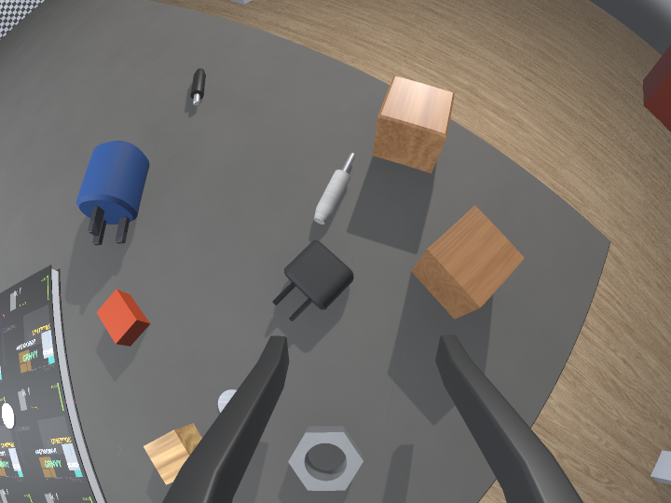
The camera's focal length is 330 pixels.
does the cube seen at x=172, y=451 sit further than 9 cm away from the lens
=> Yes.
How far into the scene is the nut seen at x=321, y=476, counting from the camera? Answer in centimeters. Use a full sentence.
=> The estimated depth of the nut seen at x=321, y=476 from the camera is 13.9 cm.
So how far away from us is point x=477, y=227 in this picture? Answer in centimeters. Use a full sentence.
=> Point x=477, y=227 sits 15.4 cm from the camera.
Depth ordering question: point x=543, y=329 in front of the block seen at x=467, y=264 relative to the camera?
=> No.
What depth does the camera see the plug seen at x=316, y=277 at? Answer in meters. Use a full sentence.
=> In this image, the depth of the plug seen at x=316, y=277 is roughly 0.168 m.
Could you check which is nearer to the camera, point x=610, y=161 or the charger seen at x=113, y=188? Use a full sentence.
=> Of point x=610, y=161 and the charger seen at x=113, y=188, the camera is closer to the charger seen at x=113, y=188.
